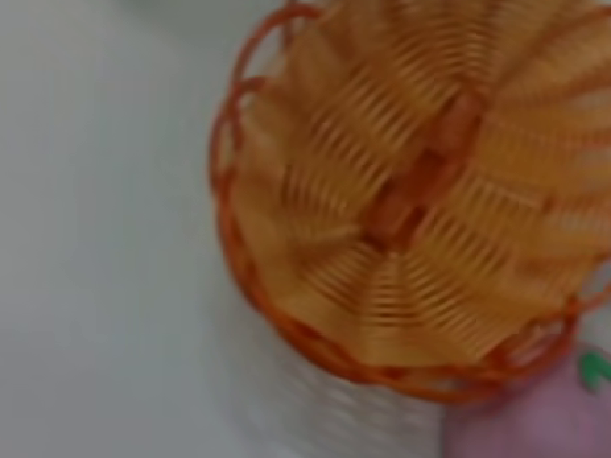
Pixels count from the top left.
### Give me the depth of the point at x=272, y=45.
approximately 26.9 centimeters

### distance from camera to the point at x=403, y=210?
approximately 25.4 centimeters

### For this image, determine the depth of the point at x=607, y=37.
approximately 27.0 centimeters

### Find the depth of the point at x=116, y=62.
approximately 25.5 centimeters

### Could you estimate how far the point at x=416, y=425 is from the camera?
approximately 23.4 centimeters

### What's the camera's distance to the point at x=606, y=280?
approximately 27.0 centimeters

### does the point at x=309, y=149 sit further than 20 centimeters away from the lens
yes

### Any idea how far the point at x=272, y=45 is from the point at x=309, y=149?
approximately 4.3 centimeters

